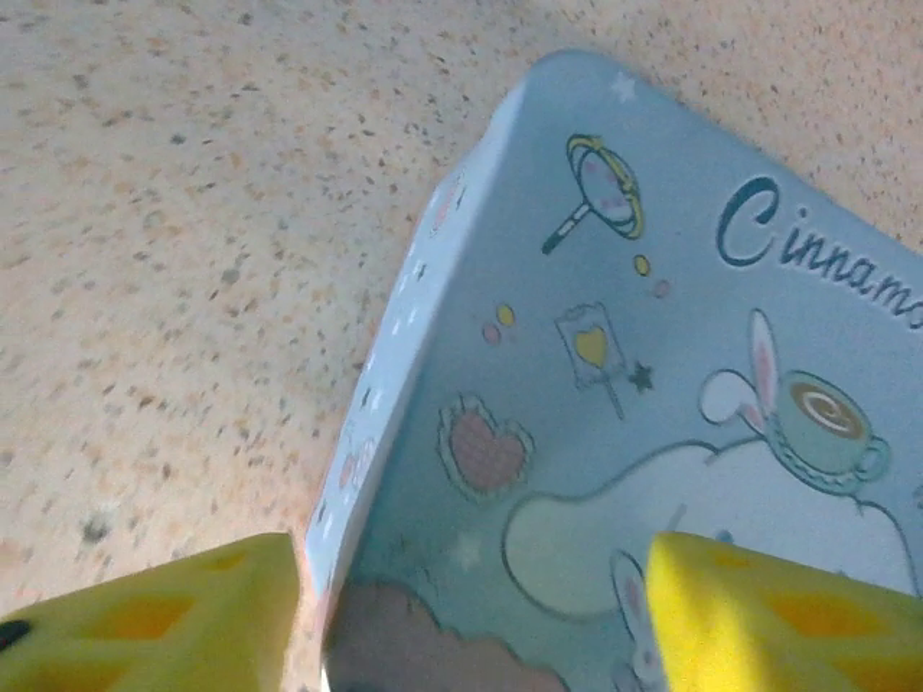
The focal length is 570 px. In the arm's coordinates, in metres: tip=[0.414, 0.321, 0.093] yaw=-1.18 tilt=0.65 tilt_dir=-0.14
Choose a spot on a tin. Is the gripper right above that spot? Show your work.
Tin: pixel (649, 361)
Where the gripper would land: (468, 559)
Gap right in the picture ~ 0.037 m
Gap up in the picture ~ 0.033 m
Picture right, in the arm's axes = (cos(yaw), sin(yaw)) = (cos(-1.18), sin(-1.18)) = (0.381, -0.925)
Picture up, in the arm's axes = (-sin(yaw), cos(yaw)) = (0.925, 0.381)
Move = gap right * picture right + gap up * picture up = 0.037 * (0.381, -0.925) + 0.033 * (0.925, 0.381) = (0.045, -0.022) m
Goal = tip + move = (0.414, 0.321) + (0.045, -0.022) = (0.459, 0.299) m
Distance to move = sqrt(0.045**2 + (-0.022)**2) = 0.050 m
Lined up (within 0.02 m)? 0.050 >= 0.02, so no
